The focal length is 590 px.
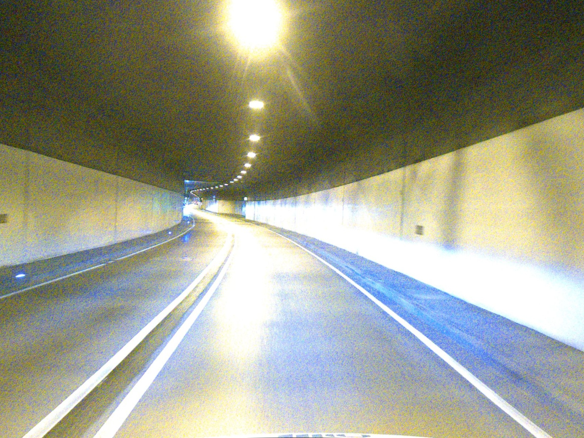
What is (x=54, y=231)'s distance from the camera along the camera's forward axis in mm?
16960

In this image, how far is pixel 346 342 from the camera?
7.26 m

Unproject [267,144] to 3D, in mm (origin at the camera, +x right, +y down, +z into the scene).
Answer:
(-1171, -3438, 28597)

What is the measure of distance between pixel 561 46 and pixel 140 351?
619 cm

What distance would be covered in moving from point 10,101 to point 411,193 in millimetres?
9756

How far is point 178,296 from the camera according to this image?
1099 cm

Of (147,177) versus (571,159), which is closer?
(571,159)

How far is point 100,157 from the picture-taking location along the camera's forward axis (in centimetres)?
2159

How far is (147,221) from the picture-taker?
32338 millimetres

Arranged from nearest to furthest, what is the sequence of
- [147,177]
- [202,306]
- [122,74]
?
[202,306] → [122,74] → [147,177]

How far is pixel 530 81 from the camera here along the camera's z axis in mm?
8228

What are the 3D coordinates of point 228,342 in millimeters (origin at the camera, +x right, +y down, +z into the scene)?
(-778, 1434, 7193)

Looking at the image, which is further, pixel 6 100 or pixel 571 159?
pixel 6 100

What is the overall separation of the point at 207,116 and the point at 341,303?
1291 centimetres

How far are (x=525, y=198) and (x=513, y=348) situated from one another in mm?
2548

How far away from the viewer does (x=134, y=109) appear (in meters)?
20.5

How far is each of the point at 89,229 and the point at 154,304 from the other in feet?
38.0

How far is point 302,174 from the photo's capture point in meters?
42.0

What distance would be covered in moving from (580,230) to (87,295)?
835 centimetres

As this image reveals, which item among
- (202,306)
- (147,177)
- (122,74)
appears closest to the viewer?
(202,306)

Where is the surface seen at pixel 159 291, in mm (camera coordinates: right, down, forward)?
(-2656, 1380, 11805)

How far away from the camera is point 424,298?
1056cm

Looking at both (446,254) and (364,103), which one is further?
(364,103)
